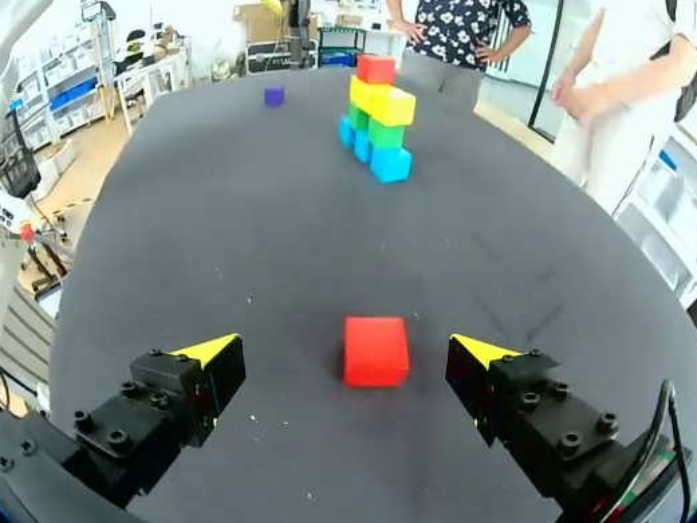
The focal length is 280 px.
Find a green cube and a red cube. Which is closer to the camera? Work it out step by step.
Green cube: pixel (384, 136), depth ≈ 26.8 cm
Red cube: pixel (375, 342), depth ≈ 13.1 cm
Compare the depths: 13.1 < 26.8
Closer to the camera: red cube
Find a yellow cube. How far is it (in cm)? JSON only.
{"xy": [393, 105], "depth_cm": 24.0}
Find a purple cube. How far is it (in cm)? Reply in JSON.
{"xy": [274, 94], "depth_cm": 43.7}
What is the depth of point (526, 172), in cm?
34.9
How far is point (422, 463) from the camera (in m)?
0.11
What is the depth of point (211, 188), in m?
0.26
